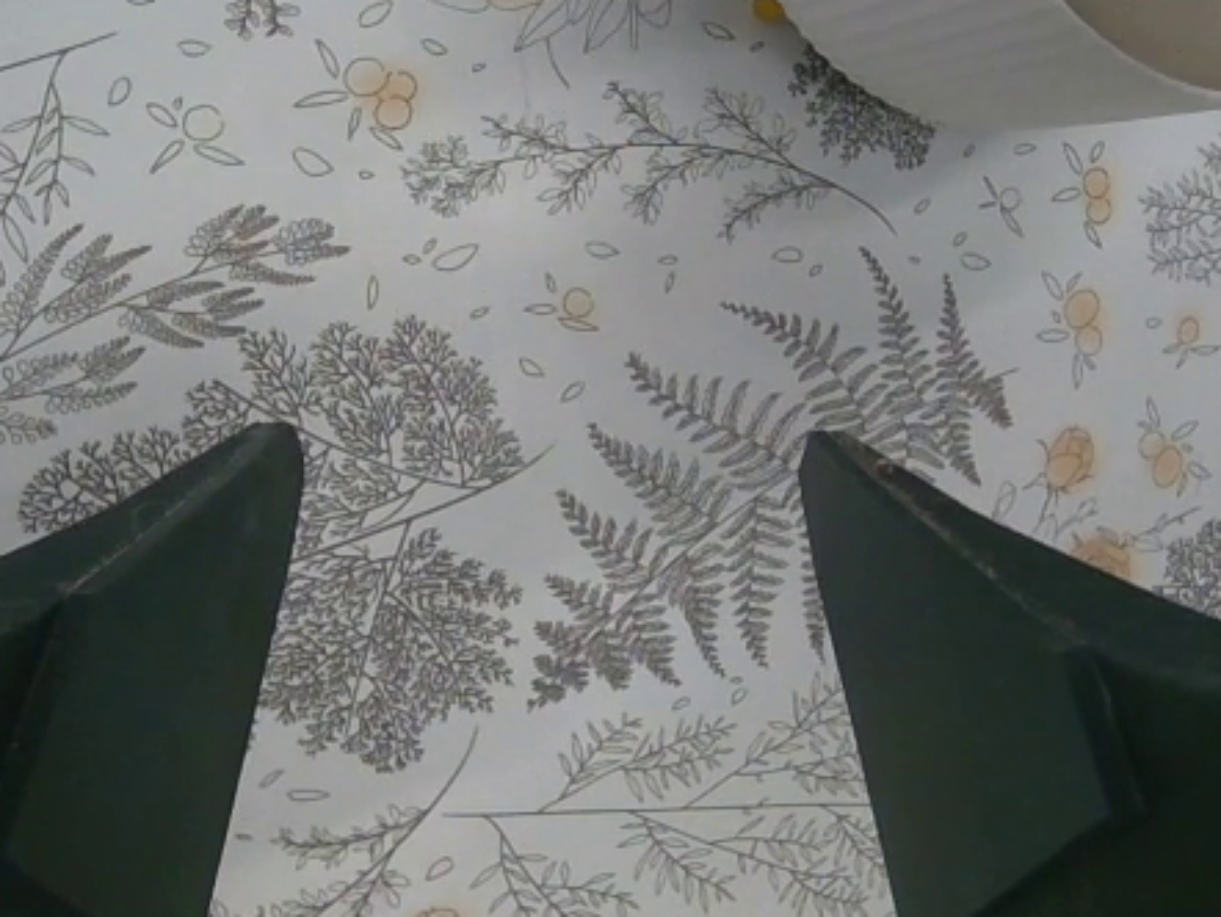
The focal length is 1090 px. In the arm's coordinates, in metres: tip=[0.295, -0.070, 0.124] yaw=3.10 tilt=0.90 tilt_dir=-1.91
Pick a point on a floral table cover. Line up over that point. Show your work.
Floral table cover: pixel (222, 37)
Spot straight below the gripper: (394, 388)
Gap right in the image ≈ -0.038 m
Gap up in the image ≈ 0.077 m
Image right, in the arm's axes = (cos(yaw), sin(yaw)) = (cos(3.10), sin(3.10)) = (-0.999, 0.042)
Image up, in the arm's axes = (-sin(yaw), cos(yaw)) = (-0.042, -0.999)
Move = gap right · image right + gap up · image up = -0.038 · (-0.999, 0.042) + 0.077 · (-0.042, -0.999) = (0.035, -0.079) m
Goal = tip + move = (0.295, -0.070) + (0.035, -0.079) = (0.330, -0.149) m
Distance to move = √(0.035² + (-0.079)²) = 0.086 m
Already lined up (within 0.02 m)? 0.086 ≥ 0.02, so no
